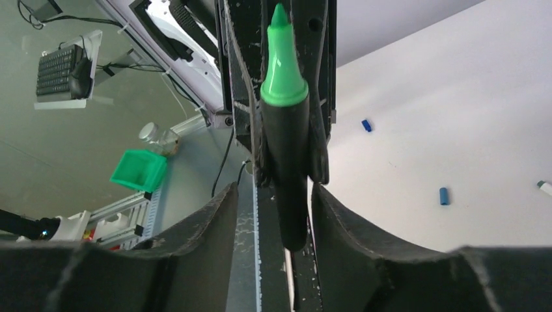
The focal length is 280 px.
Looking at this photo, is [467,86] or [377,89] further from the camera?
[377,89]

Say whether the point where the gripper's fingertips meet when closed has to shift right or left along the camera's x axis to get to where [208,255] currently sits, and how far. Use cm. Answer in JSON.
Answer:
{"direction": "left", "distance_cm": 1.9}

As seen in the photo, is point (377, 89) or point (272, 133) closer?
point (272, 133)

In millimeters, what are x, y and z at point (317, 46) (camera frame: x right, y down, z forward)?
(18, -52, 132)

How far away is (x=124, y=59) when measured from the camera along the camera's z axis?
81.1 cm

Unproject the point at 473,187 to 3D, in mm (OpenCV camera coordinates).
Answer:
(337, 54, 480)

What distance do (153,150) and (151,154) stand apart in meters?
0.047

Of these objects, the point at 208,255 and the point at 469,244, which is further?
the point at 469,244

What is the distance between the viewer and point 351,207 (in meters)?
0.564

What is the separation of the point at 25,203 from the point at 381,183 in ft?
6.587

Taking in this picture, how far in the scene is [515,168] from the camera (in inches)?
18.38

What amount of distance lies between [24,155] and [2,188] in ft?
1.168

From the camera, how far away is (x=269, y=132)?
9.8 cm

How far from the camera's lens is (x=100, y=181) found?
1.488 m

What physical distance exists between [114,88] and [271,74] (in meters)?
1.138

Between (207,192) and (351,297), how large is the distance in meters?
0.746

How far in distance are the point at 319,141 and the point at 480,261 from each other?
0.072 m

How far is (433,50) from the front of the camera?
698mm

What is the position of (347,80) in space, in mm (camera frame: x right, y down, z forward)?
(194, -210, 781)

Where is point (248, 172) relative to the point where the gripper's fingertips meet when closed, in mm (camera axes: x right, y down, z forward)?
(-78, 27, 593)

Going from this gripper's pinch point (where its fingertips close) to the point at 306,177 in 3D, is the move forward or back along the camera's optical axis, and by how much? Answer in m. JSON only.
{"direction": "back", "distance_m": 0.042}

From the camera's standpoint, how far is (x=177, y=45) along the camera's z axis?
1.522ft

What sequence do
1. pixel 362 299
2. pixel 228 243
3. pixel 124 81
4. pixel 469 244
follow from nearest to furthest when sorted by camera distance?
pixel 362 299 → pixel 228 243 → pixel 469 244 → pixel 124 81

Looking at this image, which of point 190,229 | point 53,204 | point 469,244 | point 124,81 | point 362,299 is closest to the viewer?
point 362,299

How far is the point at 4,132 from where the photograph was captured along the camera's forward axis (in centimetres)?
122.8

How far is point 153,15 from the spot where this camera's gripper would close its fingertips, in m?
0.371

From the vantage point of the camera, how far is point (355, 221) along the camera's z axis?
0.308ft
